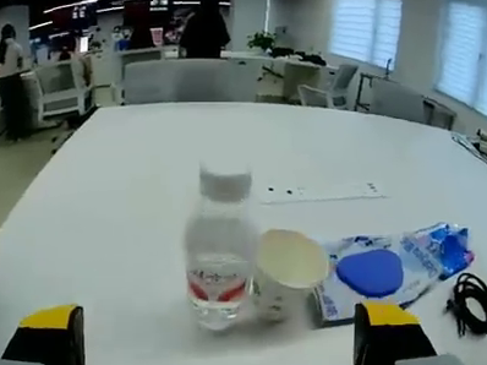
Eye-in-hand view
Q1. Jaw opening for the white lid at (x=226, y=181) in mm? Just the number.
A1. 30

